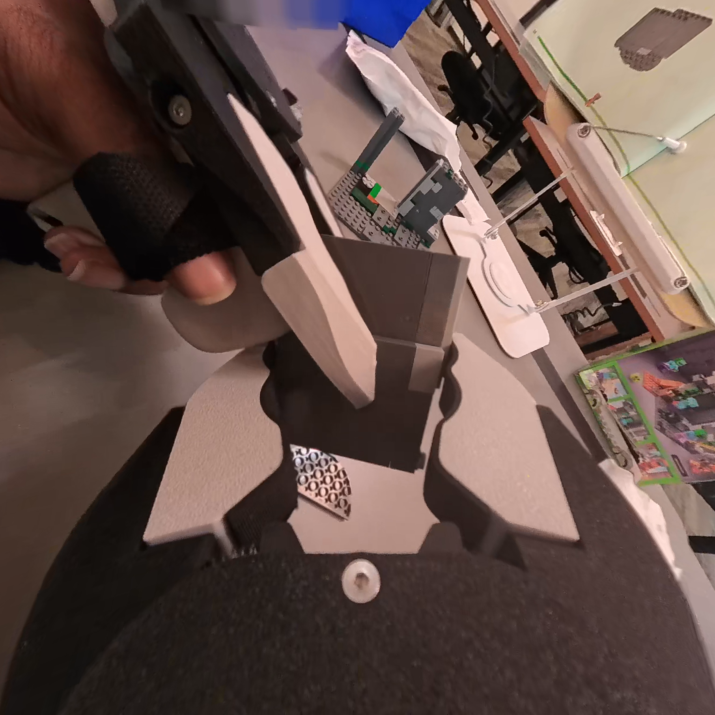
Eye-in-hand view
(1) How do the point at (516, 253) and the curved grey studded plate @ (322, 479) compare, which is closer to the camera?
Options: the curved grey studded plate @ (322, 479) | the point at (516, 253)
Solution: the curved grey studded plate @ (322, 479)
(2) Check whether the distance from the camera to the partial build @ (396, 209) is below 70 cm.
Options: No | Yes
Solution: Yes
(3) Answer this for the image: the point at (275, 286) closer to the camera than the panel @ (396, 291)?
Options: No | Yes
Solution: Yes
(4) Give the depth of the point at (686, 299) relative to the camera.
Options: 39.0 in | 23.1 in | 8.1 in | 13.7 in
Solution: 13.7 in
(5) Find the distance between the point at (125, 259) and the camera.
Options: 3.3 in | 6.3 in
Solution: 3.3 in
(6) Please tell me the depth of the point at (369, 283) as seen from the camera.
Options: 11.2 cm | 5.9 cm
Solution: 11.2 cm
